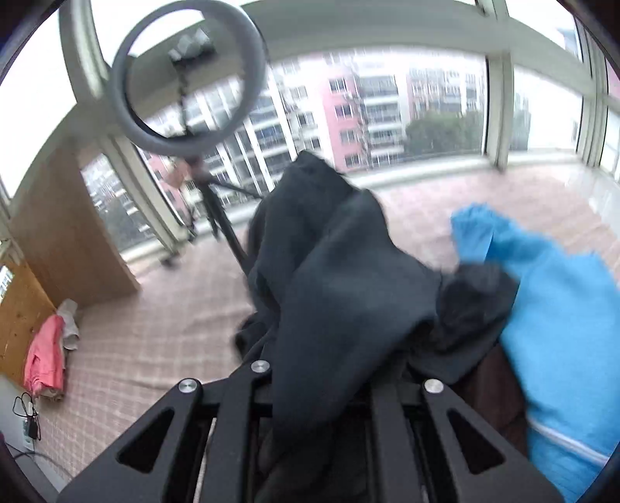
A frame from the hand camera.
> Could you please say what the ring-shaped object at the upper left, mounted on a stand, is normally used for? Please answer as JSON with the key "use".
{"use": "lighting a subject for photos or video"}
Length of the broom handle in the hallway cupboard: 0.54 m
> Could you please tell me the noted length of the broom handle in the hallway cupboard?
The broom handle is noted as 0.54 m long.
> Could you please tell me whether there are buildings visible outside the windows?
Yes, there are buildings visible outside the windows.
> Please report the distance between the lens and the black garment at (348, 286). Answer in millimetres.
About 80 mm
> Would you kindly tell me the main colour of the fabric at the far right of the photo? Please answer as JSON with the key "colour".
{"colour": "blue"}
